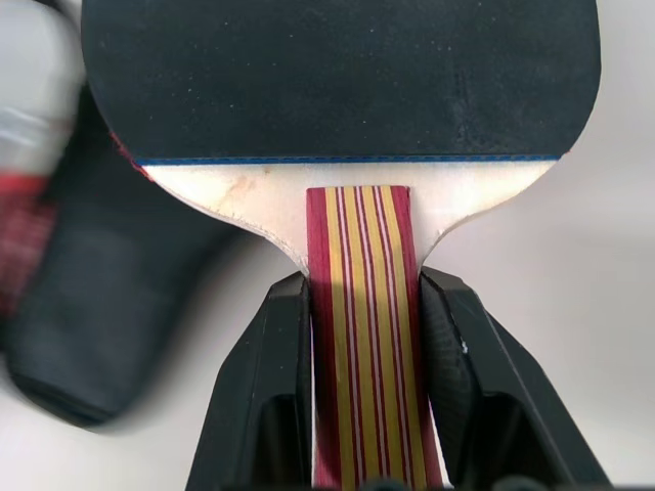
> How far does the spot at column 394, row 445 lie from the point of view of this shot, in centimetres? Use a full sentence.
The spot at column 394, row 445 appears at a camera distance of 7.7 centimetres.
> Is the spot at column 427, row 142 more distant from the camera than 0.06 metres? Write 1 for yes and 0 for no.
1
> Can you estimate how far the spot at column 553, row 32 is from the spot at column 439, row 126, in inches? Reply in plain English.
Straight-line distance, the spot at column 439, row 126 to the spot at column 553, row 32: 1.5 inches.
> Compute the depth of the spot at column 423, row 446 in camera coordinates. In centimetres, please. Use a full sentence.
The distance from the camera to the spot at column 423, row 446 is 7.8 centimetres.
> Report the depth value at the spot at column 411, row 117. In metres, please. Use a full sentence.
Seen from the camera, the spot at column 411, row 117 lies at a depth of 0.100 metres.
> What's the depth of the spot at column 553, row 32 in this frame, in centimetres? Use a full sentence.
In camera coordinates, the spot at column 553, row 32 has a depth of 10.2 centimetres.
